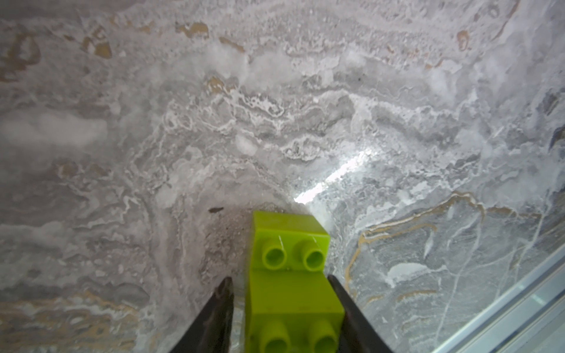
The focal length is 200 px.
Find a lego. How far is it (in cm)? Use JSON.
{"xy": [295, 313], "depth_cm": 6.4}
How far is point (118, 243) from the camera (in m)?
0.086
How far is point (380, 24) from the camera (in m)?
0.090
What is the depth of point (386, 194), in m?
0.108
